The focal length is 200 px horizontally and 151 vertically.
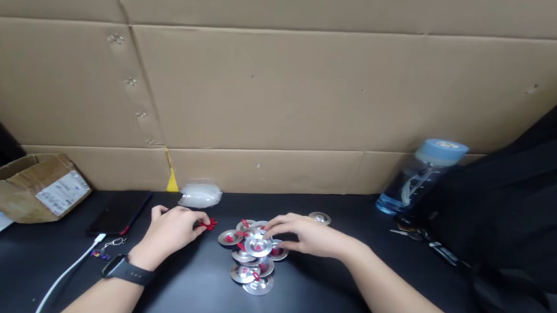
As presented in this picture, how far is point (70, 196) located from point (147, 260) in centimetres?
33.7

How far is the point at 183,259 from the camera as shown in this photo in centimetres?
33.7

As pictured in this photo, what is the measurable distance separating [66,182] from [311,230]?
54.7 cm

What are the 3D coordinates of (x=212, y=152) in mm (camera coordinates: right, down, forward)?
(-157, -12, 473)

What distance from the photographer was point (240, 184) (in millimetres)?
530

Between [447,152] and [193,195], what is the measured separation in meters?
0.557

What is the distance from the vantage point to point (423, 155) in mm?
458

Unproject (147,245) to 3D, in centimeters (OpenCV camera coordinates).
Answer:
(-20.0, 18.0, 27.2)

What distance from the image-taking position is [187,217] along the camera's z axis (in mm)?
338

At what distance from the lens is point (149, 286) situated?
28.1 cm

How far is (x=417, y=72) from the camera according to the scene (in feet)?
1.408

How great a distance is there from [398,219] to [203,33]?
62.2cm

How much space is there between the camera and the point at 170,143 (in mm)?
444

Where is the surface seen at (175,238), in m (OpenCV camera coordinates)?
(-0.168, 0.177, 0.298)

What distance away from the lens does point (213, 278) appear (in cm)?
30.8

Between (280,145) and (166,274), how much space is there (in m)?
0.403

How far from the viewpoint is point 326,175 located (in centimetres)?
55.0

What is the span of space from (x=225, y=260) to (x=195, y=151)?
31.1 centimetres
